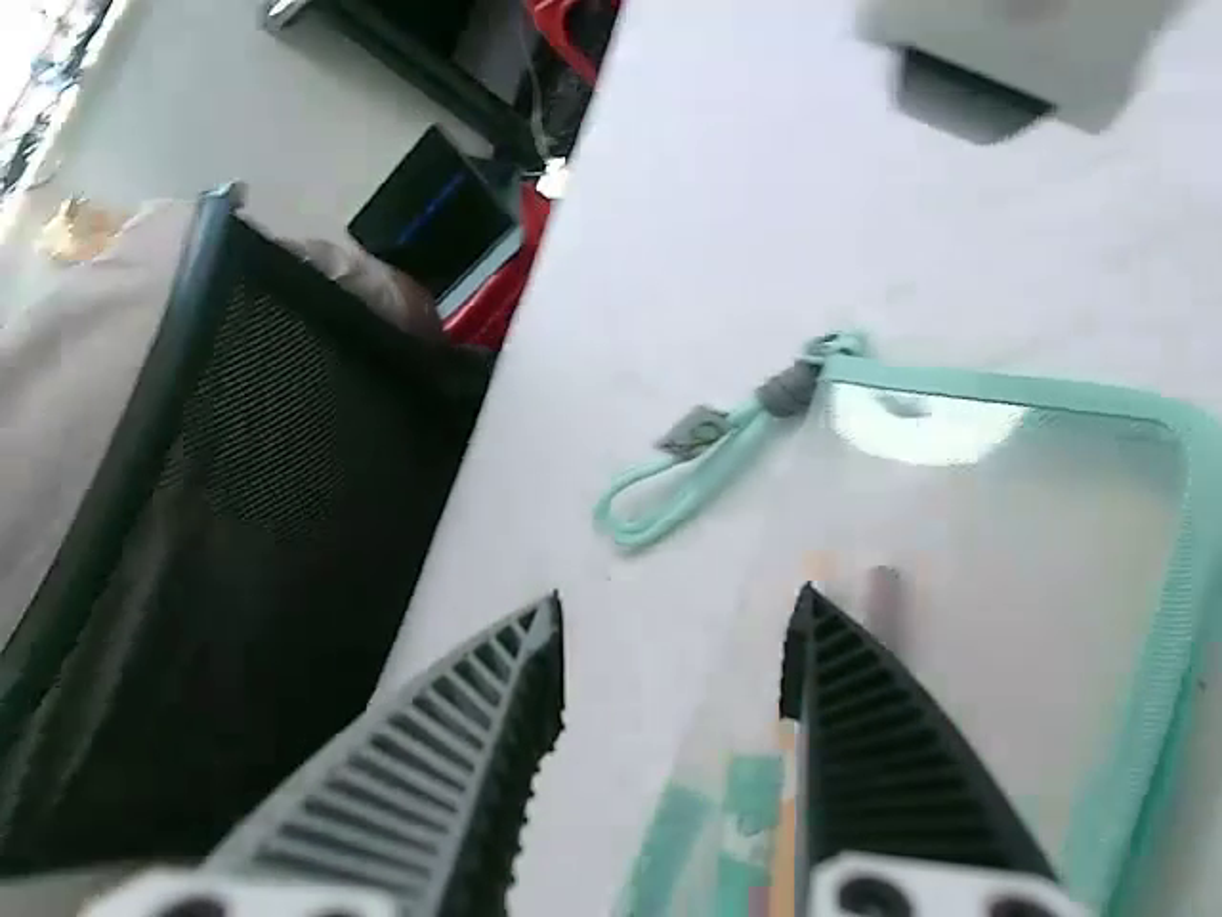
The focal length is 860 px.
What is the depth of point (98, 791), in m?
0.465
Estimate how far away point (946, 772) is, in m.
0.087
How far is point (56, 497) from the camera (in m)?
0.449
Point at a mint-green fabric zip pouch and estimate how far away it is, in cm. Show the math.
Position in the image: (1037, 516)
Edges: (749, 571), (1195, 669)
Span in the image = √((1195 - 749)² + (669 - 571)²) = 457 px
Real span ≈ 13.7 cm
Distance from the camera = focal length × real span / span in the image = 860 × 13.7 / 457 = 25.8 cm
